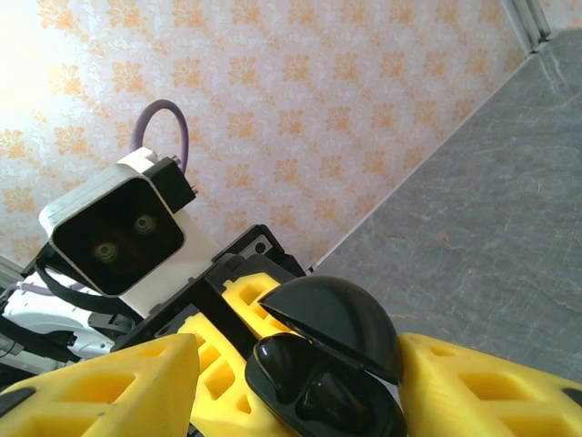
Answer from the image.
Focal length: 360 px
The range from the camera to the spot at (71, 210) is 130 millimetres.
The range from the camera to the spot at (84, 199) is 133 millimetres.
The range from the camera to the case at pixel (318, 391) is 89 millimetres.
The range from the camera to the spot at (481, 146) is 595 millimetres.
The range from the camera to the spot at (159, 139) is 618 millimetres.
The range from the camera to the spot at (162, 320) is 163 millimetres.
